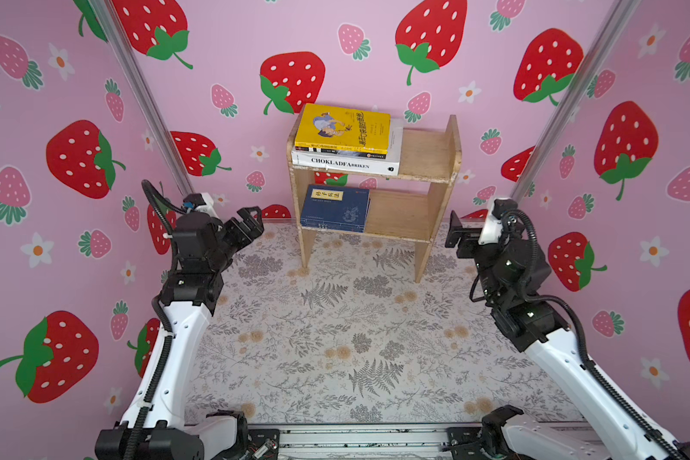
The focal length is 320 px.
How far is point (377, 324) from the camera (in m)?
0.965
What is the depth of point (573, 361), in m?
0.459
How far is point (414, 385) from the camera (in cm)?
85.0
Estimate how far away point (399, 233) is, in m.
0.919
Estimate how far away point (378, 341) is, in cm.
93.0
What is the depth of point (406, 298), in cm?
102.2
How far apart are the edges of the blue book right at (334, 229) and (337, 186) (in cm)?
13.7
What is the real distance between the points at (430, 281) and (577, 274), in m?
0.405
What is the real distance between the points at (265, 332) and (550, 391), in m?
0.798
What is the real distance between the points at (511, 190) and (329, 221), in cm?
73.2
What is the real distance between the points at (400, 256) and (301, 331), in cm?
44.6
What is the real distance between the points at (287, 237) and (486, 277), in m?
0.781
